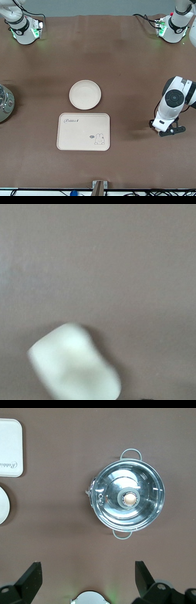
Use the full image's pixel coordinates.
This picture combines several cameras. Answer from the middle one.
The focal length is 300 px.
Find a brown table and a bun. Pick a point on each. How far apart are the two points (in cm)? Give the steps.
Brown table: at (76, 210), depth ≈ 22.2 cm
Bun: at (76, 372), depth ≈ 21.9 cm
Difference in the image plane ≈ 12.0 cm
Depth difference = 22.2 − 21.9 = 0.3 cm
Total distance = √(difference in the image plane² + depth difference²) = √(12.0² + 0.3²) = 12.0 cm
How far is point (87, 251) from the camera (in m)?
0.222
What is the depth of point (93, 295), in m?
0.222
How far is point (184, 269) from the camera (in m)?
0.212
